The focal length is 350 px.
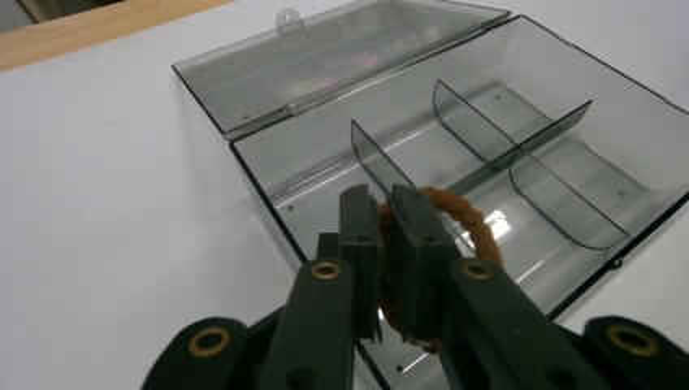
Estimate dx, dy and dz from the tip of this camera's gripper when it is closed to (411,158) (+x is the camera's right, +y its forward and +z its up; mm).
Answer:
(27, 83, 27)

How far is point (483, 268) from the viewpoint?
7.1 centimetres

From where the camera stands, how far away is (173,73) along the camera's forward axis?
0.24 metres

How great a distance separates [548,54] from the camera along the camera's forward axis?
0.642ft

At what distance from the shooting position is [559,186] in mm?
177

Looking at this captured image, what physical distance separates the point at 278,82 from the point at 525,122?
0.16 metres

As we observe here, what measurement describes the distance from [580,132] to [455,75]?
0.257 ft

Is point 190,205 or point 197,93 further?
point 197,93

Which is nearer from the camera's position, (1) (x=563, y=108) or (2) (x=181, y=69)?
(1) (x=563, y=108)

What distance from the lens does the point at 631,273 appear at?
161 mm

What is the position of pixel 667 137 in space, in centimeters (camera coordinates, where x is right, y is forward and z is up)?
(15.3, 16.5, 2.7)

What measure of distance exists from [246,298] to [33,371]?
84 millimetres

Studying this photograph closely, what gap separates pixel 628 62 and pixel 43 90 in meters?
0.40

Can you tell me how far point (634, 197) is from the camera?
0.18m

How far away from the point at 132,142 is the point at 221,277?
0.11m

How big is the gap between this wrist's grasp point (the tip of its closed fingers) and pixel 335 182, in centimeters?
7.6

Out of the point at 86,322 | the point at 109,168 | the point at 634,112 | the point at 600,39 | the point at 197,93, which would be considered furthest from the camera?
the point at 600,39

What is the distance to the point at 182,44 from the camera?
25.6 centimetres

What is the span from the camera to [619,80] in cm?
17.1

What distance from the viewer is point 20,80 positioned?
232 mm

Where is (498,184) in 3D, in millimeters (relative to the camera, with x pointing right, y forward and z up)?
(80, 181, 5)

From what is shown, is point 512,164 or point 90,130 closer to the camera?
point 512,164

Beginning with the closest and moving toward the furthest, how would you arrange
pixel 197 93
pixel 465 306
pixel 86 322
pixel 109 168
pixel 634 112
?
pixel 465 306 < pixel 86 322 < pixel 634 112 < pixel 109 168 < pixel 197 93

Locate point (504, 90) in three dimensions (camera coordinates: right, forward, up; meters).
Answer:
(0.105, 0.227, 0.068)

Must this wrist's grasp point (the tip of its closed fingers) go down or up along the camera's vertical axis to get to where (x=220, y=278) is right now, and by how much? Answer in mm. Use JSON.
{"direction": "down", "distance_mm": 31}

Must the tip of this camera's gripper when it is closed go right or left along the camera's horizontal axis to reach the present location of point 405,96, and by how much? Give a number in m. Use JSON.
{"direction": "right", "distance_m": 0.024}

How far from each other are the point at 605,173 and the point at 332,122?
152 mm
